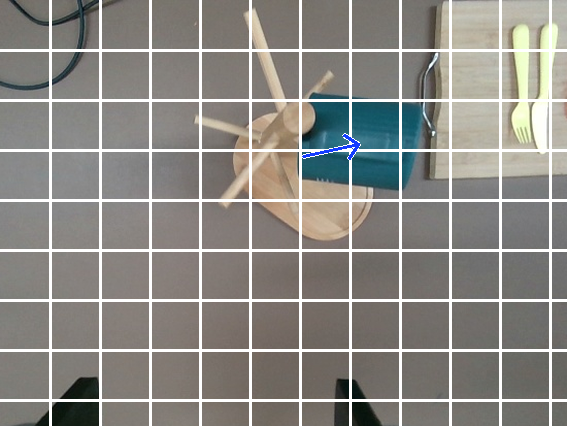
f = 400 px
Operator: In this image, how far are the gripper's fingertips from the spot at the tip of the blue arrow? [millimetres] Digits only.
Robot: 235
